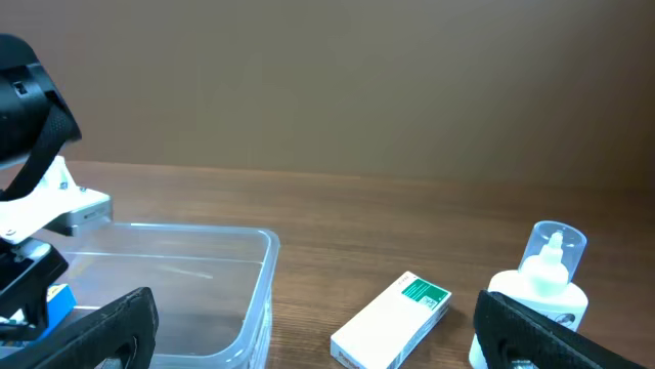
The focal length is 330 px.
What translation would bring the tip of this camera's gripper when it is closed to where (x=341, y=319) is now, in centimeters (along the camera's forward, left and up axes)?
(23.1, -1.7, -9.8)

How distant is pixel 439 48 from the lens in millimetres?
525

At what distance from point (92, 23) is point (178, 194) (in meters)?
0.33

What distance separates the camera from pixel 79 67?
0.61 metres

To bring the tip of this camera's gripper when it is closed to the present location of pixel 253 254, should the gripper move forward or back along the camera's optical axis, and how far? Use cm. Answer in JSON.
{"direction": "forward", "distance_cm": 19.2}

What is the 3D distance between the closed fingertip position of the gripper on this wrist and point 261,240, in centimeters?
18.9

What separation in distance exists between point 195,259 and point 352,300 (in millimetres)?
163

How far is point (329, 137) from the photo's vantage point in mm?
613

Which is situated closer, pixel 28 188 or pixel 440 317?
pixel 28 188

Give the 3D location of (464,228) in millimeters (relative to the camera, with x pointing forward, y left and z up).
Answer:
(477, -201, -64)

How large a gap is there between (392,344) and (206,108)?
0.52m

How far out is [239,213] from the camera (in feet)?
1.66

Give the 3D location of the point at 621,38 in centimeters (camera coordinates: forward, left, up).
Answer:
(49.1, -44.4, 21.6)

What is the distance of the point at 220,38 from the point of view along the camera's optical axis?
556 mm

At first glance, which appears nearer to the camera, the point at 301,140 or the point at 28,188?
the point at 28,188

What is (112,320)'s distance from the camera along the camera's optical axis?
7.4 cm

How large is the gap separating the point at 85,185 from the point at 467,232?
0.65 metres

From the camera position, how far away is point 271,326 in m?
0.32

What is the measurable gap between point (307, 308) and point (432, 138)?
38.8cm

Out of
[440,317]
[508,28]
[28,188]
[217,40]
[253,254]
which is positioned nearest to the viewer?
[28,188]

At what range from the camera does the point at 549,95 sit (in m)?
0.54

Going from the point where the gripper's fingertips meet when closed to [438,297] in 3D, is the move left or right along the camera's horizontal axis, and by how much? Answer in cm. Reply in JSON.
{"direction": "right", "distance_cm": 11.0}

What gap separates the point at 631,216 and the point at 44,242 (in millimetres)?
729

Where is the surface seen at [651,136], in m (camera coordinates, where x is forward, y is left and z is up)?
(0.548, -0.544, 0.077)

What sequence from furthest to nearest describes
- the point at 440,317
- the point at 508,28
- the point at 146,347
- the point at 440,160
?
the point at 440,160 > the point at 508,28 > the point at 440,317 > the point at 146,347

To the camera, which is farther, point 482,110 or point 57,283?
point 482,110

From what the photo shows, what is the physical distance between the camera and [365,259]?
40.9cm
